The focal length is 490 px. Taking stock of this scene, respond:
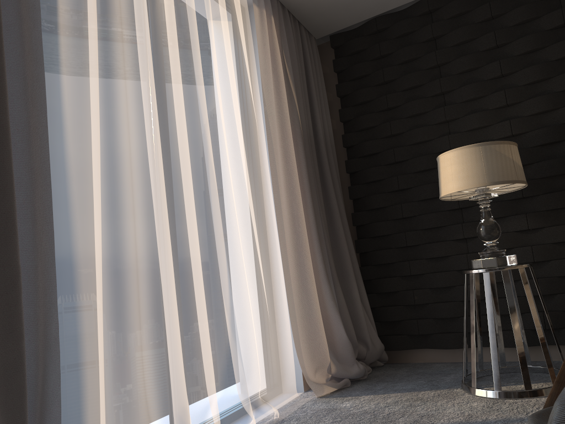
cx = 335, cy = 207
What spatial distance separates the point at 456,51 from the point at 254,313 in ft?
7.14

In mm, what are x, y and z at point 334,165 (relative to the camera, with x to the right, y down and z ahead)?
(-13, -308, 3577)

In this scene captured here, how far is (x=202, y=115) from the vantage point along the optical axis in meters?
2.18

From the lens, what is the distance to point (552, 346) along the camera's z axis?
2.93 meters

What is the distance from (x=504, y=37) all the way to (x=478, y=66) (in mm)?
234

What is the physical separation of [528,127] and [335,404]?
1993 mm

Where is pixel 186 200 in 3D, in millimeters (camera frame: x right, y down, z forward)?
(-605, -28, 1964)

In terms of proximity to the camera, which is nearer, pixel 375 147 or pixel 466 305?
pixel 466 305

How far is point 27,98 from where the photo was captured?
1317 mm

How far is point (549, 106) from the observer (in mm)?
2940

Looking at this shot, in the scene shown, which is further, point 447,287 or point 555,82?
point 447,287

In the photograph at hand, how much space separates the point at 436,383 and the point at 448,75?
78.0 inches

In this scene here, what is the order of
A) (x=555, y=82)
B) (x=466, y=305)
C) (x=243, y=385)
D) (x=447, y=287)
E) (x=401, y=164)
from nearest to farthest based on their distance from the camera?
(x=243, y=385)
(x=466, y=305)
(x=555, y=82)
(x=447, y=287)
(x=401, y=164)

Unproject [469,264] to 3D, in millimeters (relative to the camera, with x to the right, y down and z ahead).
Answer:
(858, 367, 3124)

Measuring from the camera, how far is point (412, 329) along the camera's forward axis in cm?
329

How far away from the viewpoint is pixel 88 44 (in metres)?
1.62

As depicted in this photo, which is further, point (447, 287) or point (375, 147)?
point (375, 147)

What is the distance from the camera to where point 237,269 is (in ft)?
7.56

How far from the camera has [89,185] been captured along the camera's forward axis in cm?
154

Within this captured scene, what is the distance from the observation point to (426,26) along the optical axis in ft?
11.1

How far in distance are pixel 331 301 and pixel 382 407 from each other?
2.30ft

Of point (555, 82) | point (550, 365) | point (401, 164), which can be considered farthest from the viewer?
point (401, 164)

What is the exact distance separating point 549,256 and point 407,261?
2.95 feet
